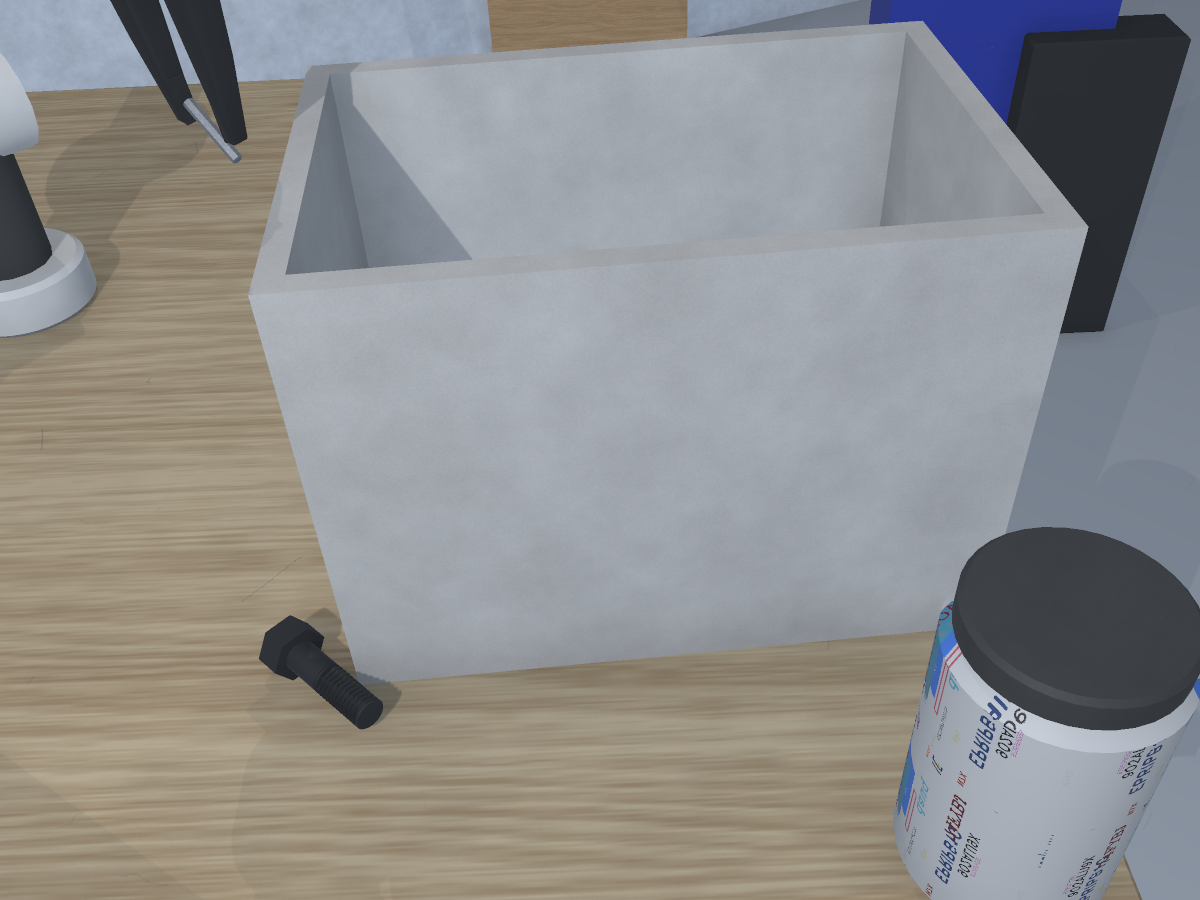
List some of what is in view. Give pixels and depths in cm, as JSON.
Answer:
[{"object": "jar", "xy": [1045, 717], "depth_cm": 35.7}]

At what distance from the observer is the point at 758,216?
614 millimetres

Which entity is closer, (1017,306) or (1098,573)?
(1098,573)

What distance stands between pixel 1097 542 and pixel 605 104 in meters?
0.313

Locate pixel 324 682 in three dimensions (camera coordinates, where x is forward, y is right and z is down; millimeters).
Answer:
(525, -126, 106)

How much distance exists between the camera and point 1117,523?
1.738 metres

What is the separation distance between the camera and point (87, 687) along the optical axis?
0.551 m

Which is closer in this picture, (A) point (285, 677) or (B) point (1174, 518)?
(A) point (285, 677)

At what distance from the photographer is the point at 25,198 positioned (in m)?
0.758

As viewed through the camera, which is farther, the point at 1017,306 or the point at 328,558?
the point at 328,558

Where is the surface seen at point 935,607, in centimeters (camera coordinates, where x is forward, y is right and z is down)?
(54.5, 15.9, 7.5)

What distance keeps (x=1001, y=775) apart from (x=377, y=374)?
259 millimetres

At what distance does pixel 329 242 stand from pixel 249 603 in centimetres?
19.9

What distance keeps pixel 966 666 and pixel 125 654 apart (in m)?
0.402

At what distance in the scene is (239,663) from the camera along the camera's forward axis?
0.559 m

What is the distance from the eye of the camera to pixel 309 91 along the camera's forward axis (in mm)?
530

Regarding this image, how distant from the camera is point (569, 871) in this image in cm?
47.0

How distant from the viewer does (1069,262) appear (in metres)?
0.423
